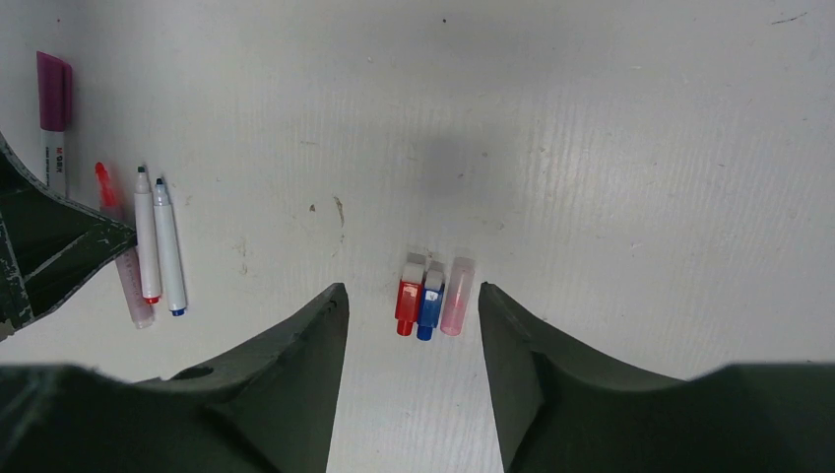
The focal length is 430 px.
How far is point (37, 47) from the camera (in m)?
0.242
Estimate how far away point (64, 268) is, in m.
0.212
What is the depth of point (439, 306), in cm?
23.8
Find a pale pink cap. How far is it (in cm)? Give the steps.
Location: (462, 275)
Edges: (448, 334), (465, 258)
Size in the image = √((465 - 448)² + (334 - 258)²) = 78 px
Physical size ≈ 4.4 cm
Depth = focal length · physical size / size in the image = 430 · 4.4 / 78 = 24.3 cm
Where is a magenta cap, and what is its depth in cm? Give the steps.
Location: (53, 69)
Edges: (54, 57), (54, 130)
Size in the image = 130 - 57 = 73 px
Physical size ≈ 4.0 cm
Depth = focal length · physical size / size in the image = 430 · 4.0 / 73 = 23.6 cm
